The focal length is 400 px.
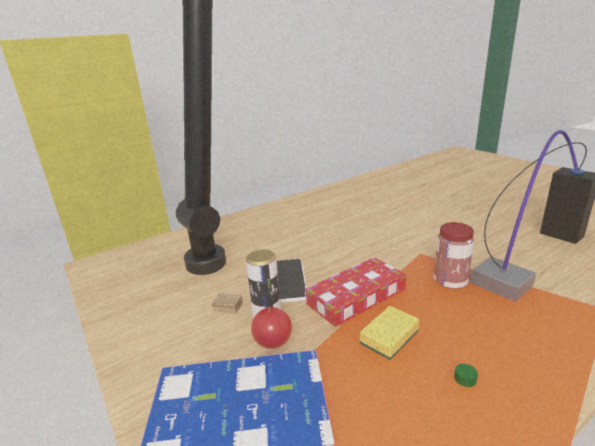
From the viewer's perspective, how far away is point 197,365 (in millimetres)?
627

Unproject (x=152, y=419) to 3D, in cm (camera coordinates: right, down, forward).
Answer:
(-19.5, 26.5, 54.2)

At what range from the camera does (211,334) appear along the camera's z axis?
28.38 inches

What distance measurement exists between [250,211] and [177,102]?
6.002 feet

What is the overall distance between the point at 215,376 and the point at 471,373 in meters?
0.378

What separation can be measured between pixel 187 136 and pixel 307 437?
1.929ft

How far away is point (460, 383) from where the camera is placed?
58.5 cm

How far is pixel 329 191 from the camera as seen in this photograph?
1331 mm

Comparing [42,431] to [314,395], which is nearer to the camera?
[314,395]

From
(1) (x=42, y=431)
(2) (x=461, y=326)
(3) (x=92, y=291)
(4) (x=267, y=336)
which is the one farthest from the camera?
(1) (x=42, y=431)

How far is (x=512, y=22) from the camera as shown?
160.1 centimetres

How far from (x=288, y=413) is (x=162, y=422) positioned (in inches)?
6.66

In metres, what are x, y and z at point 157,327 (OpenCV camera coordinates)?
(-0.260, 0.195, 0.749)

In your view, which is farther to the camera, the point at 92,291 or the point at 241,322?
the point at 92,291

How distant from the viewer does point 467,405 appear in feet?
1.820

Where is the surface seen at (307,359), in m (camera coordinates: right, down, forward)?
(0.015, 0.212, 0.626)

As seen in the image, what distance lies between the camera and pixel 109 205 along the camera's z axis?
1788 mm

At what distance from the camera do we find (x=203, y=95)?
78.6 centimetres

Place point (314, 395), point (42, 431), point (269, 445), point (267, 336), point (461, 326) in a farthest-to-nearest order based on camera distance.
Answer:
point (42, 431) → point (461, 326) → point (267, 336) → point (314, 395) → point (269, 445)

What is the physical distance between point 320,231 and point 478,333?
0.486m

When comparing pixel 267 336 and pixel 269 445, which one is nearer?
pixel 269 445

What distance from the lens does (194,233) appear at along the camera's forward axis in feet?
2.809

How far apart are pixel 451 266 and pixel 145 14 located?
2.501 m
